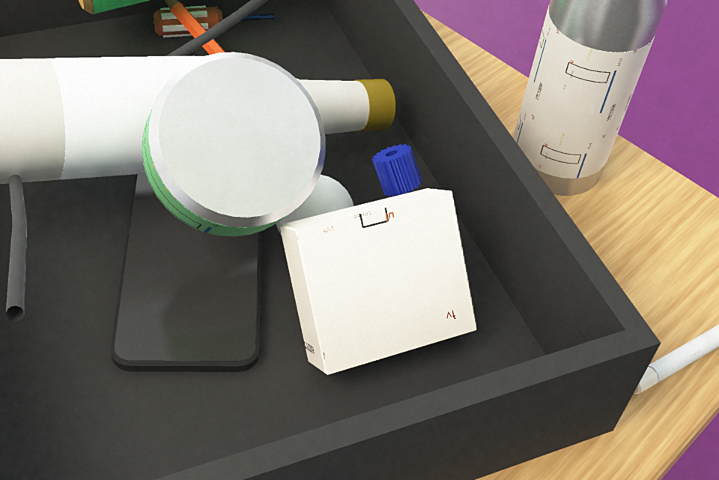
**Question:** Depth order question: does the gear near [397, 170] come after the screwdriver near [201, 13] going away from the camera?
A: Yes B: No
**Answer:** B

**Question:** Depth order question: does point [207, 224] come after point [357, 27] going away from the camera?
A: No B: Yes
**Answer:** A

**Question:** Depth order question: does point [416, 103] come after the can near [233, 144] going away from the camera?
A: Yes B: No
**Answer:** A

**Question:** Depth order question: does point [386, 325] come after point [267, 46] going away from the camera?
A: Yes B: No
**Answer:** B

**Question:** What's the distance from my viewpoint to the box near [379, 278]?
A: 46.9 centimeters B: 26.1 centimeters
**Answer:** A

**Question:** How far does point [619, 55] lie from the point of view of this shot?
A: 75.9 centimeters B: 168.1 centimeters C: 113.0 centimeters D: 51.0 centimeters
**Answer:** D

**Question:** How far back from the lens is point [623, 41]?
A: 50.4 centimeters B: 78.6 centimeters C: 122.8 centimeters D: 32.2 centimeters
**Answer:** A

**Question:** What distance is there between the gear near [397, 170] and the can near [233, 144]?
A: 8.8 centimeters B: 14.4 centimeters
**Answer:** A

